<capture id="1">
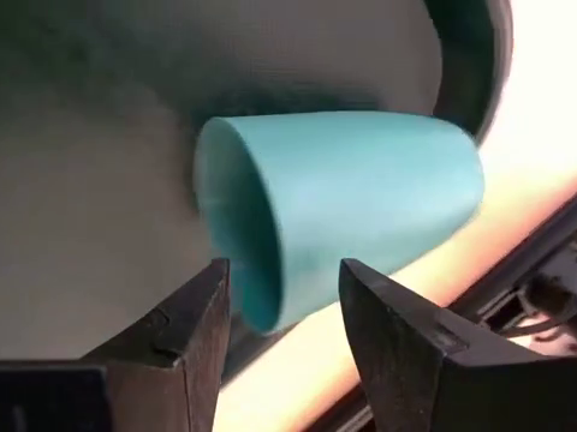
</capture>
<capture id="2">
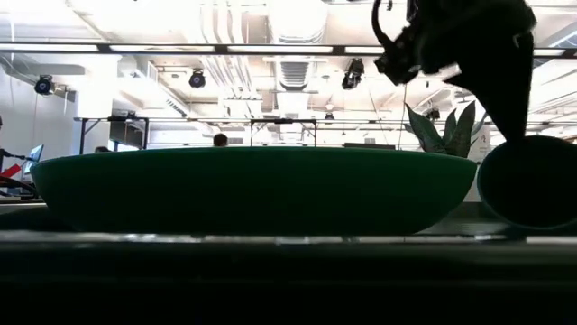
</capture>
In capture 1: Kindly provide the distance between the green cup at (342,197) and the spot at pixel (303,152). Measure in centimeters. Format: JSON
{"value_cm": 1.9}
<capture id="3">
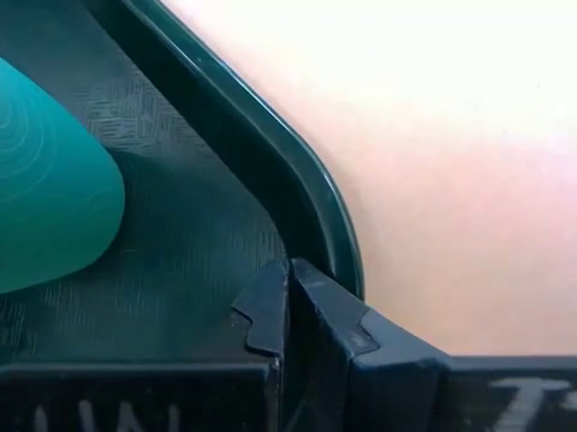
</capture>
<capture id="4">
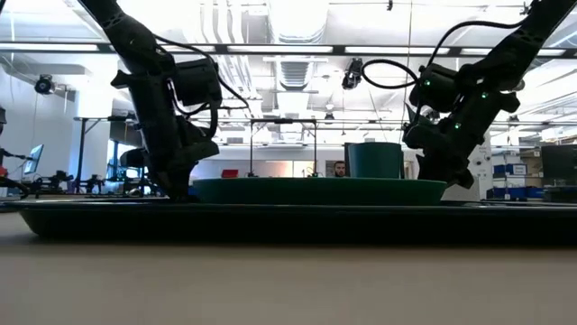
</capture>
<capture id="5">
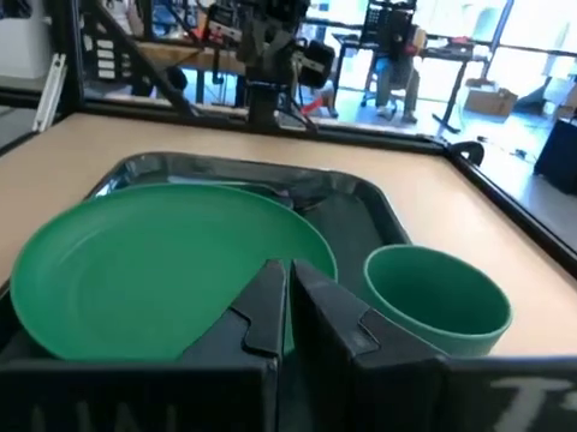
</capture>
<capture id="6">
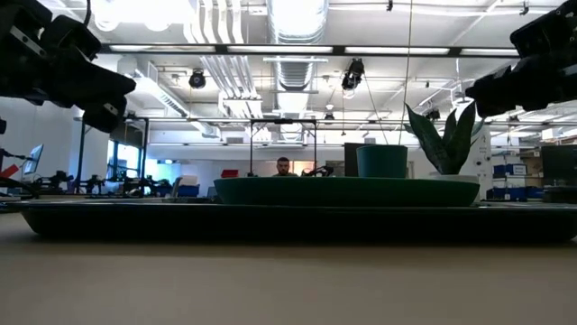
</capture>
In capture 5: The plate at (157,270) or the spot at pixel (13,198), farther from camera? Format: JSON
{"value": "spot at pixel (13,198)"}
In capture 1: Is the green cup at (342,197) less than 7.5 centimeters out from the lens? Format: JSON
{"value": false}
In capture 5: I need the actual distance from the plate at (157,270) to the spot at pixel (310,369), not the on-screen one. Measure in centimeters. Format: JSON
{"value_cm": 29.2}
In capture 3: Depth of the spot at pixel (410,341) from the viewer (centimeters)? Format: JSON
{"value_cm": 6.6}
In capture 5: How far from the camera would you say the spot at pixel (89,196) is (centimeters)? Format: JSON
{"value_cm": 41.6}
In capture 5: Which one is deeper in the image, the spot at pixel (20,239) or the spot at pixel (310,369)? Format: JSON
{"value": "spot at pixel (20,239)"}
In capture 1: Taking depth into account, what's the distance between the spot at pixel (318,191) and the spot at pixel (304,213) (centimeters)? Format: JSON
{"value_cm": 0.9}
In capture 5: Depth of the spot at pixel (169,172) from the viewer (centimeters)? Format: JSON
{"value_cm": 54.2}
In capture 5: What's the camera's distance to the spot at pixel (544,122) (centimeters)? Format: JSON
{"value_cm": 519.0}
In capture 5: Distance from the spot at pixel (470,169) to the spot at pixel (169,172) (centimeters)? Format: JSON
{"value_cm": 51.3}
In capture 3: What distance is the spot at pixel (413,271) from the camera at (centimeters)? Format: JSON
{"value_cm": 12.6}
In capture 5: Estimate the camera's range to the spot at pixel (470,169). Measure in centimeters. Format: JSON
{"value_cm": 71.0}
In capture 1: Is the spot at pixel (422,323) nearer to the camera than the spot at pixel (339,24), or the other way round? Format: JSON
{"value": "spot at pixel (422,323)"}
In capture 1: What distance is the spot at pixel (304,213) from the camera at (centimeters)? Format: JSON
{"value_cm": 11.9}
